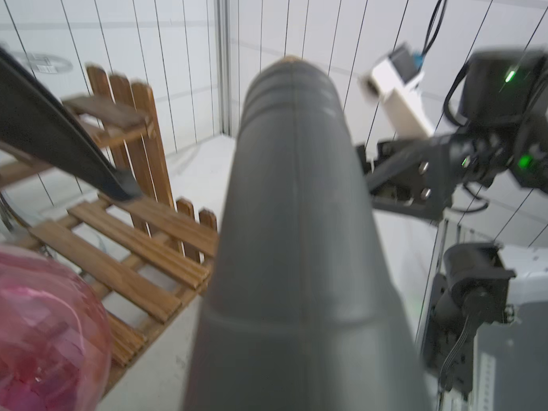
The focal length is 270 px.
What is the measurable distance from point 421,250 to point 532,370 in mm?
231

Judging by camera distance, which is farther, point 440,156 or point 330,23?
point 330,23

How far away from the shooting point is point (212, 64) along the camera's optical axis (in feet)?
2.531

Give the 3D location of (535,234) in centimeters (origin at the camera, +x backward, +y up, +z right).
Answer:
(-56.7, -6.0, 57.6)

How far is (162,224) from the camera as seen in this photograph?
1.029ft

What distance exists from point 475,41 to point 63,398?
2.307 feet

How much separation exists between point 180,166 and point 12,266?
0.570 meters

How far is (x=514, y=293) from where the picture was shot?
34.8cm

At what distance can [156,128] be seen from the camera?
0.284m

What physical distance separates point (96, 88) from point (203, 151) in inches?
18.55

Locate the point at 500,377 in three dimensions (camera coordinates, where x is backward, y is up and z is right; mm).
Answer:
(-385, -235, 332)

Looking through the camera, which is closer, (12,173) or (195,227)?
(12,173)

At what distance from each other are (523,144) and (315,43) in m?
0.502

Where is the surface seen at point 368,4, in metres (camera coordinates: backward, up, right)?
(-0.538, 0.393, 0.197)

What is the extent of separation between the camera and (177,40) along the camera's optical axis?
660 millimetres

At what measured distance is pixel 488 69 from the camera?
234 mm

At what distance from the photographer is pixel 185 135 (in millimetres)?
797

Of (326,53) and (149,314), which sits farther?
(326,53)

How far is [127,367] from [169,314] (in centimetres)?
4.6

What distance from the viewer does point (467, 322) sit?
1.259ft

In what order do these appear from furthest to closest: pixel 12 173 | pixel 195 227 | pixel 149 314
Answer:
pixel 195 227
pixel 149 314
pixel 12 173

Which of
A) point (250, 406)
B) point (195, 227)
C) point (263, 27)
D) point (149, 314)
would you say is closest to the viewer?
point (250, 406)

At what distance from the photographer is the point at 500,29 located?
1.484 ft
